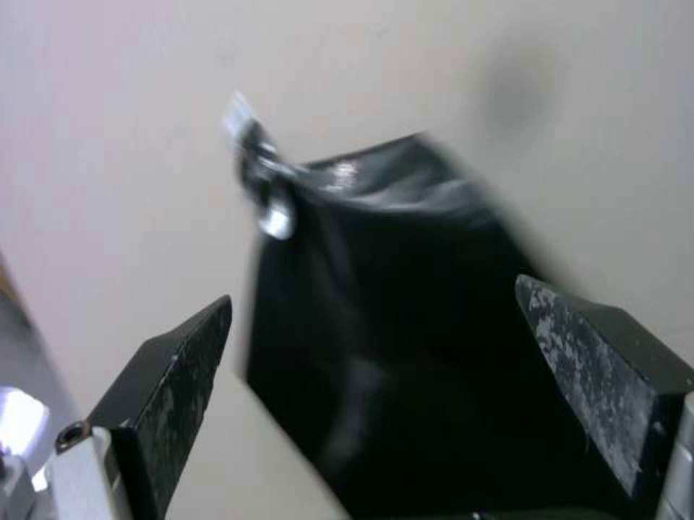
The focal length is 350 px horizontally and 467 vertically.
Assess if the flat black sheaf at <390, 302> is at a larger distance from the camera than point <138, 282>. No.
